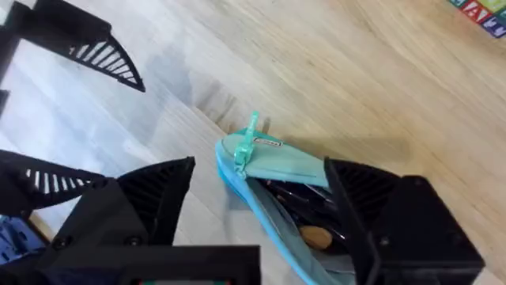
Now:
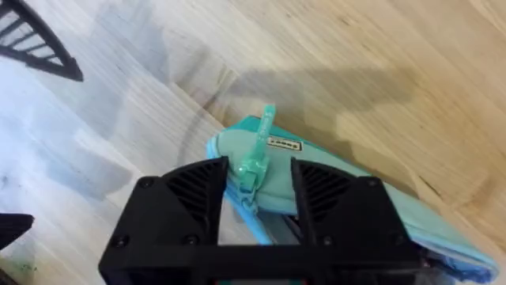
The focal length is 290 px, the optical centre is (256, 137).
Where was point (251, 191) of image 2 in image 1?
[242, 164]
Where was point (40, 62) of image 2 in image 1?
[125, 81]
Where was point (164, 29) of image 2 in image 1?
[190, 71]
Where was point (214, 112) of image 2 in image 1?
[222, 126]
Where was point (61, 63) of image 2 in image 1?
[135, 82]
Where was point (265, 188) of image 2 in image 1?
[251, 163]
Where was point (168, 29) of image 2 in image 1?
[192, 71]
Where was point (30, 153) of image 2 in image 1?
[90, 157]
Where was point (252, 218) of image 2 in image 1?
[242, 182]
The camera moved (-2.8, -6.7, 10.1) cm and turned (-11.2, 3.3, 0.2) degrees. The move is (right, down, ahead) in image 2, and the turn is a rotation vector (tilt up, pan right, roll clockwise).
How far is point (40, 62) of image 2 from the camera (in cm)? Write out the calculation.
In image 1: (125, 81)
Lens distortion: small
Corrected for the turn = (125, 81) rotated by (11.2, -3.3, -0.2) degrees = (95, 17)
Disparity in x = 95 - 40 = 55 px
Pixels from centre = 95 - 256 = -161 px
Depth = (focal length * move right - pixels from centre * move ahead) / disparity = (290 * (-2.8) - (-161) * 10.1) / 55 = (-812 - (-1626.1)) / 55 = 814.1 / 55 = 14.8 cm
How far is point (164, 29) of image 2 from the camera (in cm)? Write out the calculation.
In image 1: (190, 71)
Lens distortion: small
Corrected for the turn = (190, 71) rotated by (11.2, -3.3, -0.2) degrees = (167, 6)
Disparity in y = 6 - 29 = -23 px
Pixels from centre = 6 - 137 = -131 px
Depth = (focal length * move down - pixels from centre * move ahead) / disparity = (290 * (-6.7) - (-131) * 10.1) / (-23) = (-1943 - (-1323.1)) / (-23) = -619.9 / (-23) = 27.0 cm
